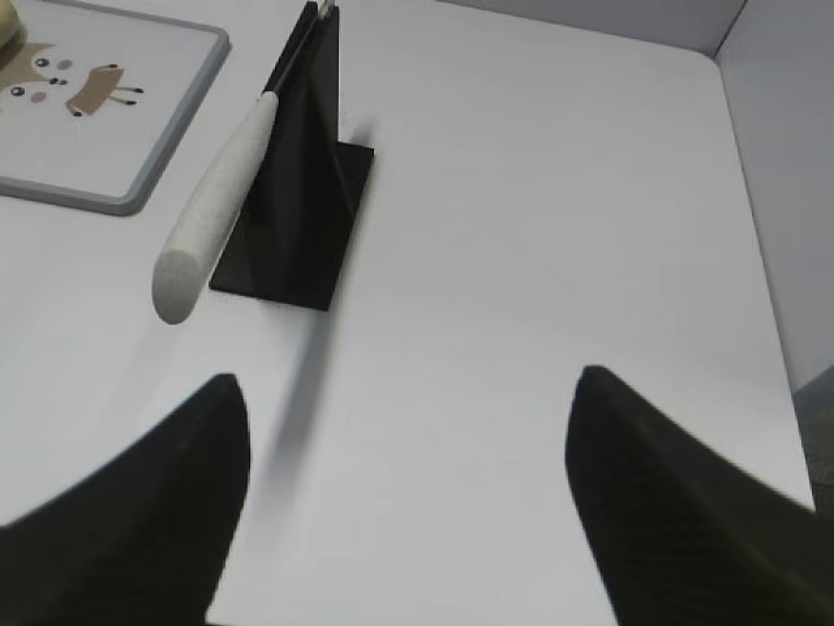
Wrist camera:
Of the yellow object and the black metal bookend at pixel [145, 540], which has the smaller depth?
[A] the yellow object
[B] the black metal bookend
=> B
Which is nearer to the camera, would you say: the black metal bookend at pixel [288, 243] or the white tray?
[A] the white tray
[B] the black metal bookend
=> B
